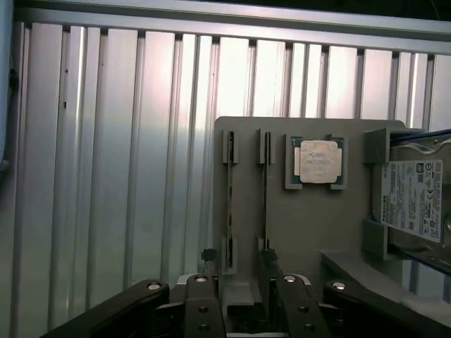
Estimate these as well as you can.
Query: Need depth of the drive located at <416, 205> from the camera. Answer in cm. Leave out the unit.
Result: 22.4
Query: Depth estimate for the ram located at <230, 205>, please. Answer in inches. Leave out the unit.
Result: 11.2
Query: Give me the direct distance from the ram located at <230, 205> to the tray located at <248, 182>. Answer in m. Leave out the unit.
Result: 0.030
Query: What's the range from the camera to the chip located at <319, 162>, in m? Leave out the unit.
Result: 0.280
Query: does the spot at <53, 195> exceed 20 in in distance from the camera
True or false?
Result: False.
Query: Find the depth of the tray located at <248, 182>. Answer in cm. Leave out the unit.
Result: 29.0
